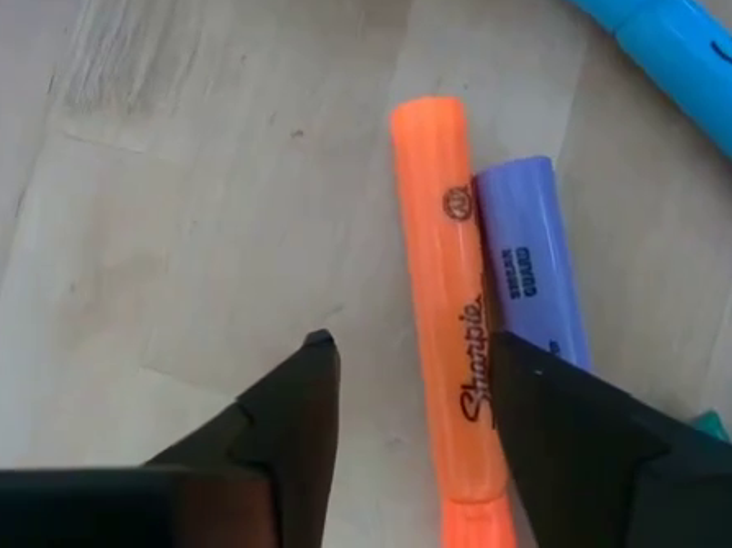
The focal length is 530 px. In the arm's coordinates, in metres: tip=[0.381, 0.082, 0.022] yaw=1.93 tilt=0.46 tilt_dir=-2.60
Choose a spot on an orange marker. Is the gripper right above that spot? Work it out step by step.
Orange marker: pixel (452, 319)
Going straight down, the gripper lands at: (409, 347)
Offset right in the image ≈ 0.010 m
Offset up in the image ≈ 0.007 m
Image right, in the arm's axes = (cos(yaw), sin(yaw)) = (cos(1.93), sin(1.93)) = (-0.352, 0.936)
Image up, in the arm's axes = (-sin(yaw), cos(yaw)) = (-0.936, -0.352)
Move = offset right × image right + offset up × image up = 0.010 × (-0.352, 0.936) + 0.007 × (-0.936, -0.352) = (-0.010, 0.007) m
Target = tip + move = (0.381, 0.082) + (-0.010, 0.007) = (0.371, 0.089) m
Length of the move = √((-0.010)² + 0.007²) = 0.012 m
Lined up (within 0.02 m)? 0.012 < 0.02, so yes
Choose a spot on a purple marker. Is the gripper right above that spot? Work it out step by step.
Purple marker: pixel (528, 278)
Going straight down, the gripper lands at: (409, 347)
Offset right in the image ≈ 0.026 m
Offset up in the image ≈ 0.016 m
Image right, in the arm's axes = (cos(yaw), sin(yaw)) = (cos(1.93), sin(1.93)) = (-0.352, 0.936)
Image up, in the arm's axes = (-sin(yaw), cos(yaw)) = (-0.936, -0.352)
Move = offset right × image right + offset up × image up = 0.026 × (-0.352, 0.936) + 0.016 × (-0.936, -0.352) = (-0.024, 0.019) m
Target = tip + move = (0.381, 0.082) + (-0.024, 0.019) = (0.357, 0.101) m
Length of the move = √((-0.024)² + 0.019²) = 0.031 m
Lined up (within 0.02 m)? 0.031 ≥ 0.02, so no
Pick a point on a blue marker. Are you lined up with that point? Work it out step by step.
Blue marker: pixel (724, 80)
Going straight down, the gripper lands at: (409, 347)
Offset right in the image ≈ 0.069 m
Offset up in the image ≈ 0.058 m
Image right, in the arm's axes = (cos(yaw), sin(yaw)) = (cos(1.93), sin(1.93)) = (-0.352, 0.936)
Image up, in the arm's axes = (-sin(yaw), cos(yaw)) = (-0.936, -0.352)
Move = offset right × image right + offset up × image up = 0.069 × (-0.352, 0.936) + 0.058 × (-0.936, -0.352) = (-0.079, 0.044) m
Target = tip + move = (0.381, 0.082) + (-0.079, 0.044) = (0.302, 0.126) m
Length of the move = √((-0.079)² + 0.044²) = 0.090 m
Lined up (within 0.02 m)? 0.090 ≥ 0.02, so no
